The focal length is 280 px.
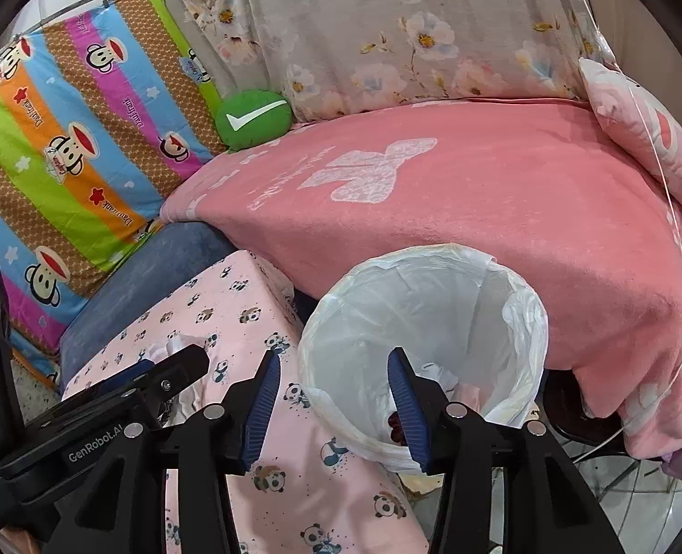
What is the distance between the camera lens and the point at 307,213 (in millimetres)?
457

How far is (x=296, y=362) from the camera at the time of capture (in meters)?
0.293

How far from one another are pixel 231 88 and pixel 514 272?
137.4 centimetres

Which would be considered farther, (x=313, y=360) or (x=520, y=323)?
(x=313, y=360)

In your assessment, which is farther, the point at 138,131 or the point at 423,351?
the point at 138,131

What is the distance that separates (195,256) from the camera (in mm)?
754

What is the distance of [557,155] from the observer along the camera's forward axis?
0.344 metres

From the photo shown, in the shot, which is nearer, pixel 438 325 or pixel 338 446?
pixel 338 446

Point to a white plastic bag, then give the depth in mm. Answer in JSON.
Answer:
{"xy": [520, 330], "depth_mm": 223}

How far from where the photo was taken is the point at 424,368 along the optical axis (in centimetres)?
42.6

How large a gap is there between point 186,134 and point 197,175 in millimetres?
197

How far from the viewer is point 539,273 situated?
0.256 m

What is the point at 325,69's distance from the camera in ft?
2.782

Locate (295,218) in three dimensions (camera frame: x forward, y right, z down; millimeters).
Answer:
(474, -78, -101)

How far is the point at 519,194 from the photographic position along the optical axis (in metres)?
0.313

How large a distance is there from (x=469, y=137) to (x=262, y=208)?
1.468 ft

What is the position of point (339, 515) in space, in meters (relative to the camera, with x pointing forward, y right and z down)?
(0.162, 0.001, 0.185)

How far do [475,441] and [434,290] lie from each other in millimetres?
313
